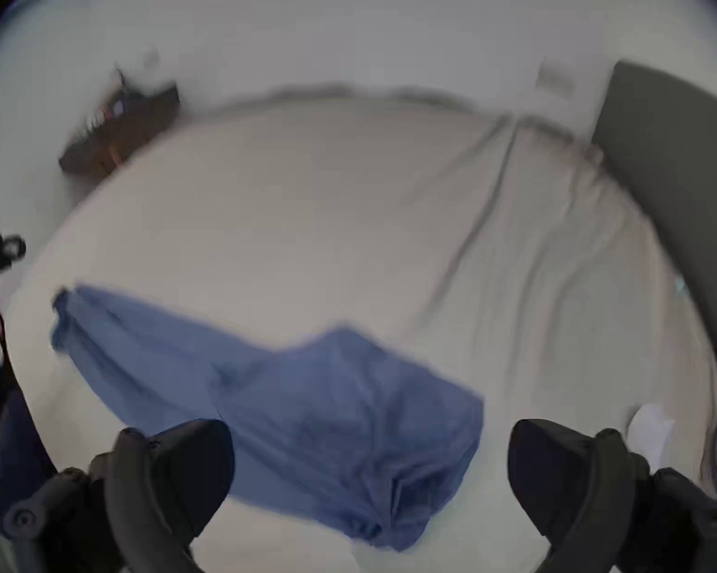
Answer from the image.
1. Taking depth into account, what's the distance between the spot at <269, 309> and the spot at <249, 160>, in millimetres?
Around 529 mm.
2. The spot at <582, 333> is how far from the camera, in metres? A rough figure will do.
Around 0.27 m.
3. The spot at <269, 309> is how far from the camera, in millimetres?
Around 317 mm.
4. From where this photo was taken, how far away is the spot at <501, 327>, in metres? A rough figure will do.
Around 0.29 m.
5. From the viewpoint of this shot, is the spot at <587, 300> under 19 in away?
Yes.
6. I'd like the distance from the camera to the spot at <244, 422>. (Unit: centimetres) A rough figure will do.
Around 22 cm.
